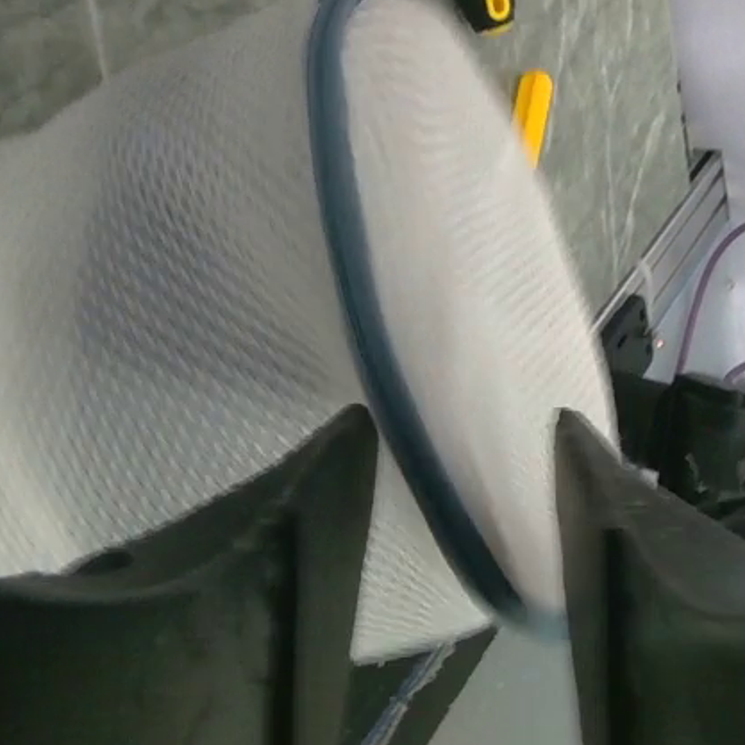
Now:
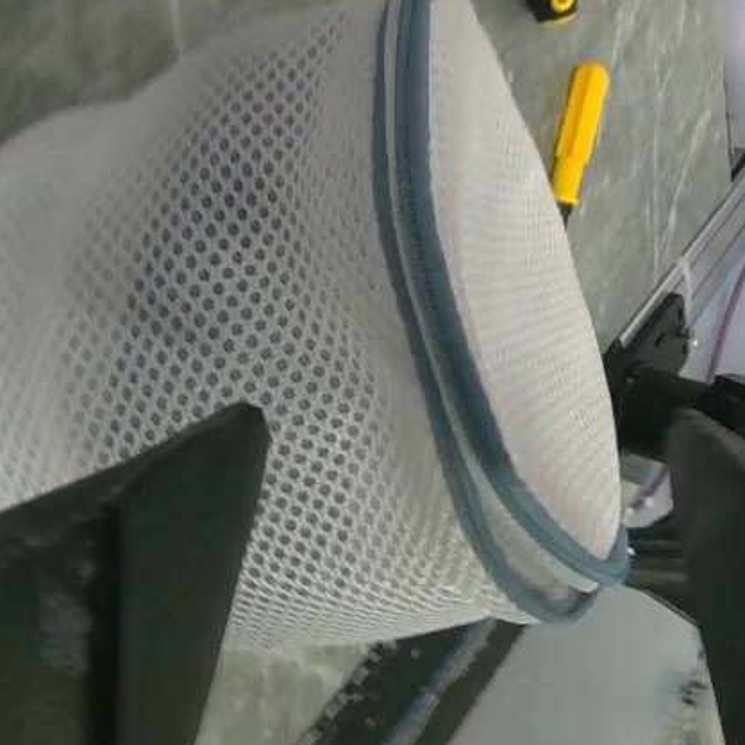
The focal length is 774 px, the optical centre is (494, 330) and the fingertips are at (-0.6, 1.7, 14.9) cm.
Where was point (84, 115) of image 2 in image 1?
[12, 141]
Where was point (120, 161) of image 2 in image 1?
[54, 184]
